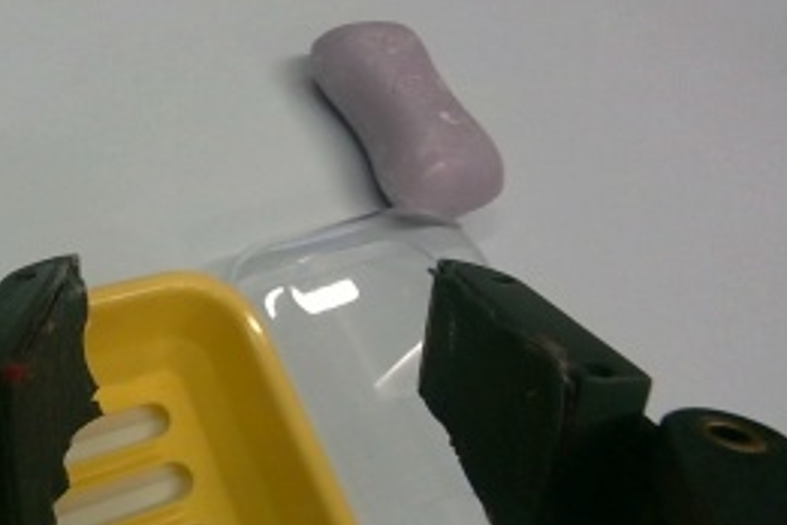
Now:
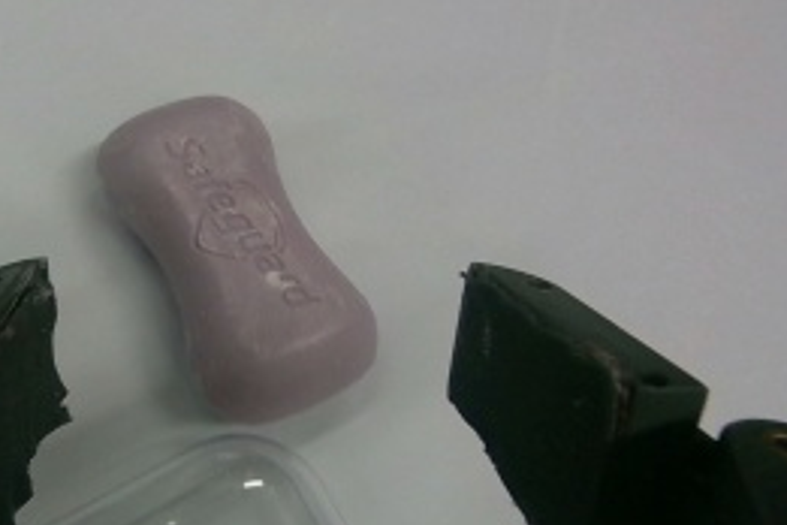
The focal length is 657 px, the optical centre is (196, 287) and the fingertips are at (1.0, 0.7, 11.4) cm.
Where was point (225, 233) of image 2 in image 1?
[410, 87]
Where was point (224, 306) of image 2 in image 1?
[412, 125]
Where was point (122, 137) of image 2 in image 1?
[334, 33]
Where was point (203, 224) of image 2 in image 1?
[397, 80]
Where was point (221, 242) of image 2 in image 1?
[408, 91]
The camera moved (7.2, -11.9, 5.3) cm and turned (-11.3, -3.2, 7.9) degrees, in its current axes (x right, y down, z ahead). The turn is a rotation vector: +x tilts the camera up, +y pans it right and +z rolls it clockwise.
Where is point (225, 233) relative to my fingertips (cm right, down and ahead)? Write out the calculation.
In image 1: (410, 87)
Lens distortion: small
Corrected for the turn = (410, 87) rotated by (11.3, 3.2, -7.9) degrees = (431, -106)
Shift in y = -106 − 233 = -339 px
Pixels from centre = -106 − 287 = -393 px
Depth = (focal length × move down − pixels from centre × move ahead) ÷ shift = (657 × (-11.9) − (-393) × 5.3) ÷ (-339) = (-7818.3 − (-2082.9)) ÷ (-339) = -5735.4 ÷ (-339) = 16.9 cm
Right of the camera = (x − centre x) × depth ÷ focal length = (225 − 196) × 16.9 ÷ 657 = 0.7 cm
Down from the camera = (y − centre y) × depth ÷ focal length = (233 − 287) × 16.9 ÷ 657 = -1.4 cm
From the fingertips = (right, down, depth) − fingertips = (0.7, -1.4, 16.9) − (1.0, 0.7, 11.4) = (-0.3, -2.1, 5.5) cm
Between the fingers? no
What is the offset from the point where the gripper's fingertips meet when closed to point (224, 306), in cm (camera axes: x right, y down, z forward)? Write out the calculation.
In image 1: (412, 125)
Lens distortion: small
Corrected for the turn = (412, 125) rotated by (11.3, 3.2, -7.9) degrees = (436, -61)
Shift in y = -61 − 306 = -367 px
Pixels from centre = -61 − 287 = -348 px
Depth = (focal length × move down − pixels from centre × move ahead) ÷ shift = (657 × (-11.9) − (-348) × 5.3) ÷ (-367) = (-7818.3 − (-1844.4)) ÷ (-367) = -5973.9 ÷ (-367) = 16.3 cm
Right of the camera = (x − centre x) × depth ÷ focal length = (224 − 196) × 16.3 ÷ 657 = 0.7 cm
Down from the camera = (y − centre y) × depth ÷ focal length = (306 − 287) × 16.3 ÷ 657 = 0.5 cm
From the fingertips = (right, down, depth) − fingertips = (0.7, 0.5, 16.3) − (1.0, 0.7, 11.4) = (-0.3, -0.2, 4.9) cm
Between the fingers? no
